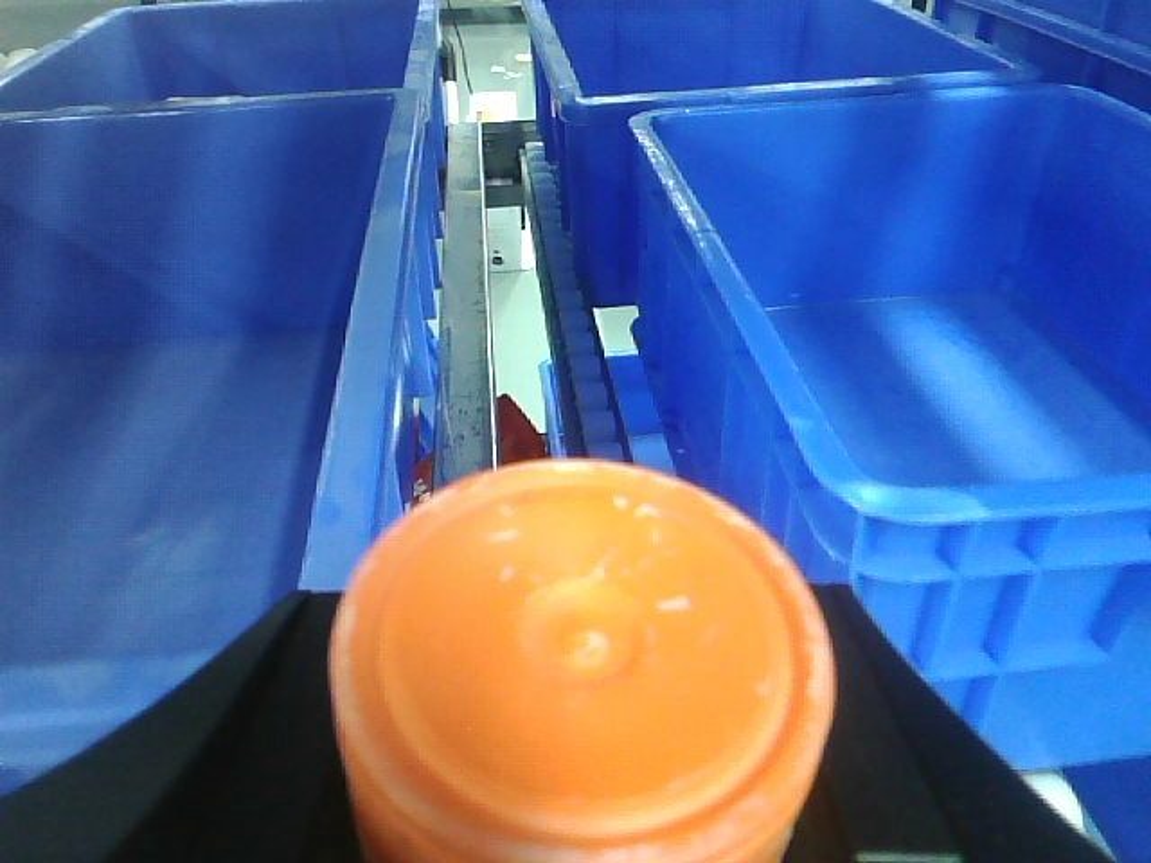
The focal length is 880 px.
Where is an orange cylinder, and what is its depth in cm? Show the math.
Position in the image: (583, 630)
Opposite edges: (330, 660), (833, 660)
Apparent span = 833 - 330 = 503 px
Real span ≈ 4.7 cm
Depth = focal length × real span / apparent span = 880 × 4.7 / 503 = 8.2 cm
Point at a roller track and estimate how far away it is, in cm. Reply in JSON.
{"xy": [576, 342], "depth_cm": 65.1}
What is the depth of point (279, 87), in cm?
97.3
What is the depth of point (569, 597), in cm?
8.5
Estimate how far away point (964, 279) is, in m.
0.69
